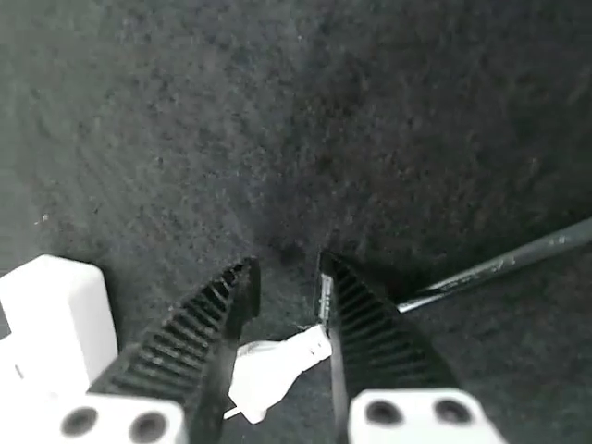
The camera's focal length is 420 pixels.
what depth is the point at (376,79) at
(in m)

0.101 metres

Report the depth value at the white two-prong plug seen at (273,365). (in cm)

13.4 centimetres

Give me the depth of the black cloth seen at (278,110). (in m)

0.113 metres

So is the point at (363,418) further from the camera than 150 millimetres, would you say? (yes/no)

no

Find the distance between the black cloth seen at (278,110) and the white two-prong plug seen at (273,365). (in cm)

7.9 centimetres

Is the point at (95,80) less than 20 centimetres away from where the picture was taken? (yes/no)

yes

